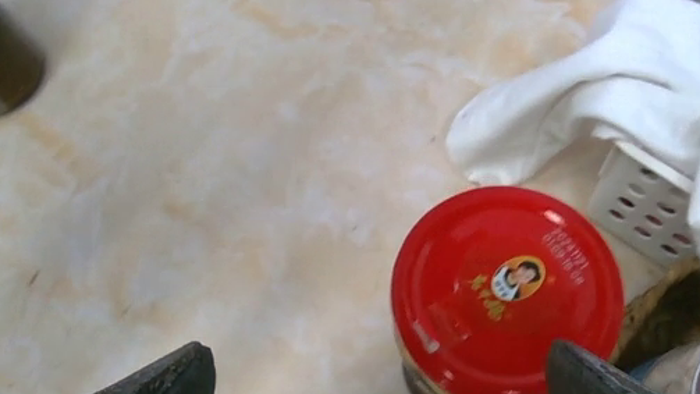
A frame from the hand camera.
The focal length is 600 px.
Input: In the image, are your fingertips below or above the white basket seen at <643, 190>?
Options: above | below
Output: below
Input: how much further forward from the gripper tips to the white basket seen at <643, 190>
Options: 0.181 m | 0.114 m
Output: 0.114 m
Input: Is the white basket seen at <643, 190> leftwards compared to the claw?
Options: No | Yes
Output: No
